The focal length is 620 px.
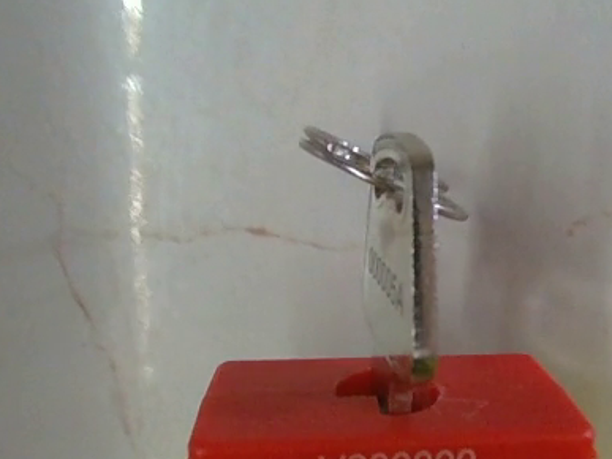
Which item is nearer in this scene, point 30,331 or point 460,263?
point 460,263

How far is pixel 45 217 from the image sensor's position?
0.108m

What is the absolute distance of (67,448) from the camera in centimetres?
11.5

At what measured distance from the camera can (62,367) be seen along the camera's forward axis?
112mm

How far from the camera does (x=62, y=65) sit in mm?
103

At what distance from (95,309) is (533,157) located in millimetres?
75

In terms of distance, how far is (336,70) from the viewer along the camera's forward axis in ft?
0.302

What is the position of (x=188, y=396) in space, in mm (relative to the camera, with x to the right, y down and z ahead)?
(-20, 28, 107)

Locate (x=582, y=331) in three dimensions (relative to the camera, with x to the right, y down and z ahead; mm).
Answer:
(42, 15, 90)

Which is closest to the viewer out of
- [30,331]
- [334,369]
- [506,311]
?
[334,369]

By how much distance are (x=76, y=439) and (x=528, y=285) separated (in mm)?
83

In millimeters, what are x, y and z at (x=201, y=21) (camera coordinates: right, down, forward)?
(-15, -31, 96)

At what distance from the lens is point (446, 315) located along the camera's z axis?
9.4 cm

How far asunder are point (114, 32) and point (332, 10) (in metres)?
0.034

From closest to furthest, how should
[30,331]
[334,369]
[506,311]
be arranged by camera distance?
[334,369]
[506,311]
[30,331]

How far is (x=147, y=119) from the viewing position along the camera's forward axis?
10.1 centimetres

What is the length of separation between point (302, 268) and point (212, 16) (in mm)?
40

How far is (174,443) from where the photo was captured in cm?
11.0

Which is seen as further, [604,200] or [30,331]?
[30,331]

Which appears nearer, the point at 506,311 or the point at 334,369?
the point at 334,369

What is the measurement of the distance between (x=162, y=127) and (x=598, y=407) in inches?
3.17

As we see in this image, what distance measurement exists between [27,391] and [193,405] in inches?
1.22

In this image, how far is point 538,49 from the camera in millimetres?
85
